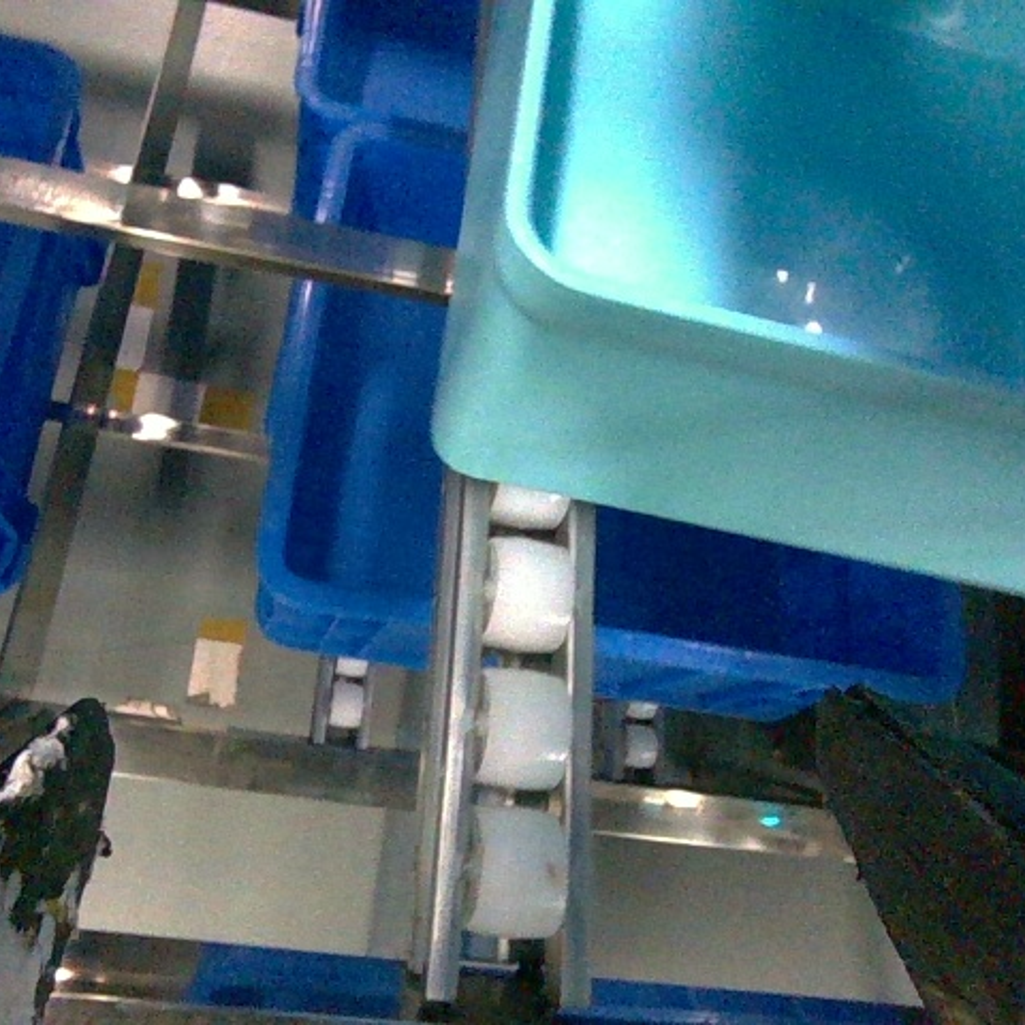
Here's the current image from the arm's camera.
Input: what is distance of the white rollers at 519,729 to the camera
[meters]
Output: The range from the camera to the white rollers at 519,729 is 0.222 meters.
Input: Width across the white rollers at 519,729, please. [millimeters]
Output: The white rollers at 519,729 is approximately 24 millimeters in width.
